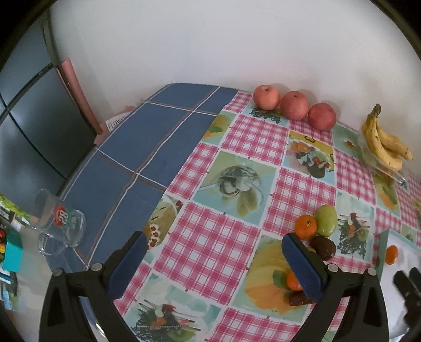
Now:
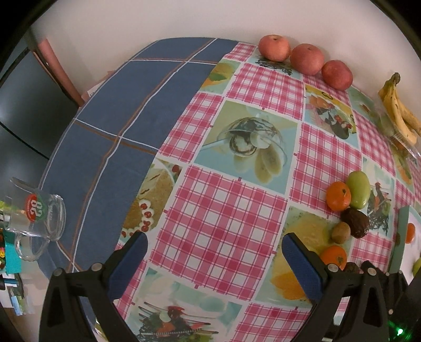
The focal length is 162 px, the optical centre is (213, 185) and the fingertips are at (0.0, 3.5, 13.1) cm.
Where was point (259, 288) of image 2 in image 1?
[235, 296]
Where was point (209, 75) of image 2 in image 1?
[209, 127]
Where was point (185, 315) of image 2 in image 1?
[175, 312]
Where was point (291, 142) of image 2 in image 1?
[268, 184]
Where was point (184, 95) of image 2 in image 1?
[188, 144]
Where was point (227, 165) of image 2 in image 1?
[216, 203]
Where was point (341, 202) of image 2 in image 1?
[305, 231]
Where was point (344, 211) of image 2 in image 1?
[313, 238]
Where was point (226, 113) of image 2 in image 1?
[219, 162]
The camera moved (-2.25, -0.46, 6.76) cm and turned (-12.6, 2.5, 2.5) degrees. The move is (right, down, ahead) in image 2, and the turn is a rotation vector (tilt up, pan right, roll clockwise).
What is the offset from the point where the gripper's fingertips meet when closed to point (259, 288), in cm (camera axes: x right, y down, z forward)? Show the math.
Match in image 1: (235, 296)
Lens distortion: too large to triangulate
Estimated depth: about 14.2 cm
Right of the camera: about 4.9 cm
Down from the camera: about 11.1 cm
Offset = (right, down, depth) - fingertips = (4.9, 11.1, 14.2) - (0.0, 3.5, 13.1) = (4.9, 7.6, 1.1) cm
Is that point where the fingertips would close? no
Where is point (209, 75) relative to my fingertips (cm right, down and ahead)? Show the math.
Match in image 1: (209, 127)
Lens distortion: too large to triangulate
Estimated depth: about 24.0 cm
Right of the camera: about -0.7 cm
Down from the camera: about -19.5 cm
Offset = (right, down, depth) - fingertips = (-0.7, -19.5, 24.0) - (0.0, 3.5, 13.1) = (-0.7, -23.0, 10.9) cm
Is that point where the fingertips would close? no
